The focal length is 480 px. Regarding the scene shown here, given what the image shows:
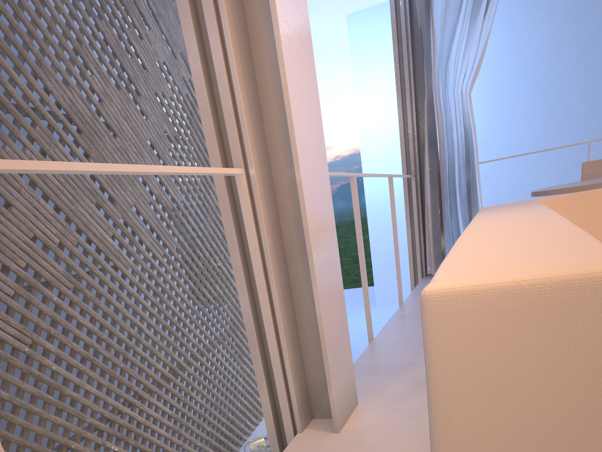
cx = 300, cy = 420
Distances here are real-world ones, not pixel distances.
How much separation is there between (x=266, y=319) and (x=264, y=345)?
7 cm

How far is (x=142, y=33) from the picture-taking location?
314 cm

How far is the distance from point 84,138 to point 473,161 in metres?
2.00

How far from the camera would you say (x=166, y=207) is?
331 centimetres

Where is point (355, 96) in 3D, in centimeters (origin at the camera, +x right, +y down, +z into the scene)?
(87, -515, 769)

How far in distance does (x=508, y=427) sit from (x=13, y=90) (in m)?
2.74

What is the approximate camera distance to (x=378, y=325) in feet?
25.4

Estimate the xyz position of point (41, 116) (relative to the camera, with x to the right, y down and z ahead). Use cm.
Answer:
(-127, -149, 237)

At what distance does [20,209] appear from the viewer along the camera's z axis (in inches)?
84.9

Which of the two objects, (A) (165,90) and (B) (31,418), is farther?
(A) (165,90)

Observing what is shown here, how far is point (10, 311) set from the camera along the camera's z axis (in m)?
2.15

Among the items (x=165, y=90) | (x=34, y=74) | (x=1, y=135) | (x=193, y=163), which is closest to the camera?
(x=1, y=135)

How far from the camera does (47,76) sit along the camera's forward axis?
235 centimetres

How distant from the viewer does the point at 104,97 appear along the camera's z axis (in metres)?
2.74

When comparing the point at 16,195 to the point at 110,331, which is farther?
the point at 110,331

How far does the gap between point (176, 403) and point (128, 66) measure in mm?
2097

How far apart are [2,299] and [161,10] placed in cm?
270

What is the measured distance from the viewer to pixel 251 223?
830mm

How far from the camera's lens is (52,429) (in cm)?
236

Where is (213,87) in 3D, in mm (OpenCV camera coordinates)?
(-142, -539, 784)

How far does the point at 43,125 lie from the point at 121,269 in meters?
0.76

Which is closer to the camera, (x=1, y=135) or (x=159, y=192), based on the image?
(x=1, y=135)

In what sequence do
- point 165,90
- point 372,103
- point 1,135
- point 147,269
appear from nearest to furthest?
point 1,135 < point 147,269 < point 165,90 < point 372,103
